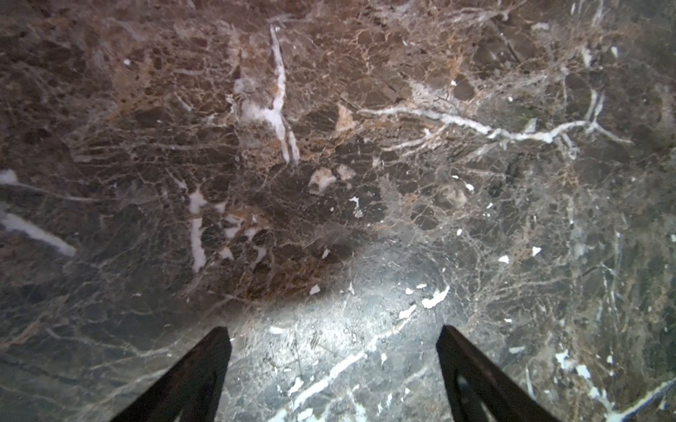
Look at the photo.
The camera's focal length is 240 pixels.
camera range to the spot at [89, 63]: 111 millimetres.
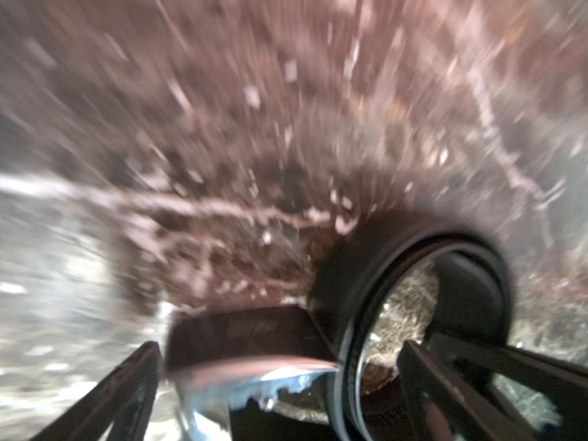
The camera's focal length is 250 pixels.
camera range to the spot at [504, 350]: 138 millimetres.
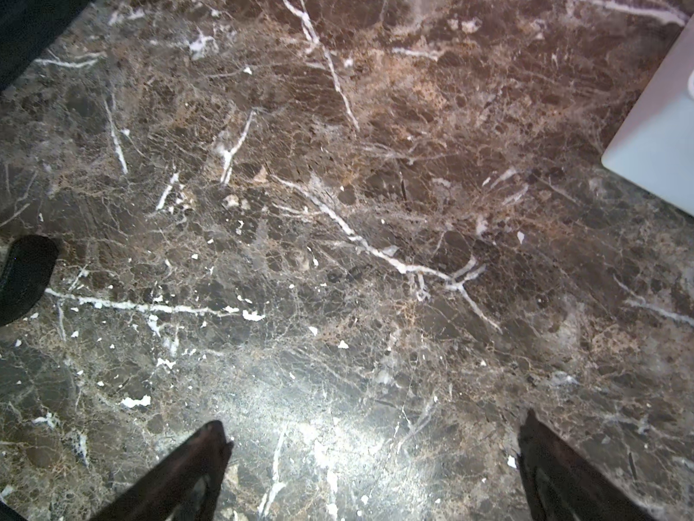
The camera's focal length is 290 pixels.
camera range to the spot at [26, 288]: 321 millimetres.
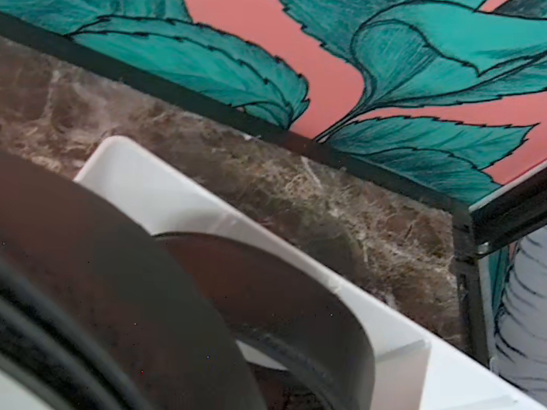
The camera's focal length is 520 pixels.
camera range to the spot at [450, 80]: 392 millimetres.
